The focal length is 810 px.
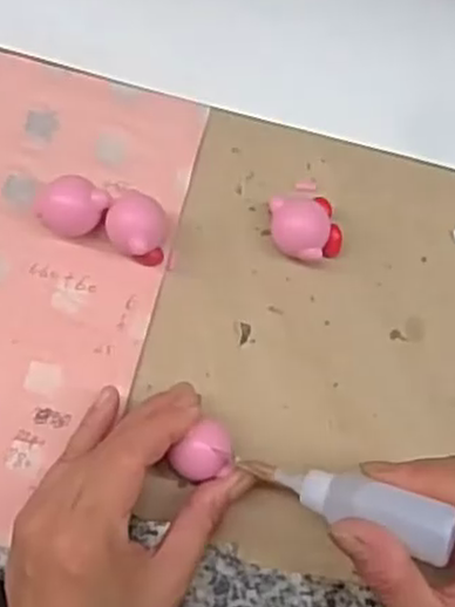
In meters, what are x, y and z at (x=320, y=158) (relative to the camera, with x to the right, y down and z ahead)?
(0.051, -0.078, 0.442)

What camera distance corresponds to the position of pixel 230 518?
381mm

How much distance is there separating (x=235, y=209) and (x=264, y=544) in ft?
0.57

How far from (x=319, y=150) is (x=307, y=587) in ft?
0.75

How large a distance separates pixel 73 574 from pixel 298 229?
0.647ft

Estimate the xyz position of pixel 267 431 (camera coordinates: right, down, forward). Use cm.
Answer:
(2.0, 6.3, 39.3)

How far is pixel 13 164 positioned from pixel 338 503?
246 mm

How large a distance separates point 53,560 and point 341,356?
0.17 meters

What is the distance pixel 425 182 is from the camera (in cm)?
44.0

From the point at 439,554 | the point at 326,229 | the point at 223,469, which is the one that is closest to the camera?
the point at 439,554

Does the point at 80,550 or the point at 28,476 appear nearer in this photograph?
the point at 80,550

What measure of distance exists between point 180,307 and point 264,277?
0.153 feet

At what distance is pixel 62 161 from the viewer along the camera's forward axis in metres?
0.43

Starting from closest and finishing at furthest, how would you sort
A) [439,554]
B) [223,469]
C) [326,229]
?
[439,554], [223,469], [326,229]

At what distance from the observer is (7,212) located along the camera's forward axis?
0.42m

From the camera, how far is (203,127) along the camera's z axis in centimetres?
44.3

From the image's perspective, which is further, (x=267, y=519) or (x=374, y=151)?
(x=374, y=151)

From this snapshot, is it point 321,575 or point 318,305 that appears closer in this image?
point 321,575

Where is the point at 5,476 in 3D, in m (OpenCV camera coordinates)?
(-0.106, 0.082, 0.381)

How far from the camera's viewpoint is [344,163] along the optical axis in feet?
1.45

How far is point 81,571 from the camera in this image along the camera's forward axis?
12.24 inches

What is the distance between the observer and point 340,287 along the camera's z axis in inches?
16.48

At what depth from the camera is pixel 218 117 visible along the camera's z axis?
1.462 feet
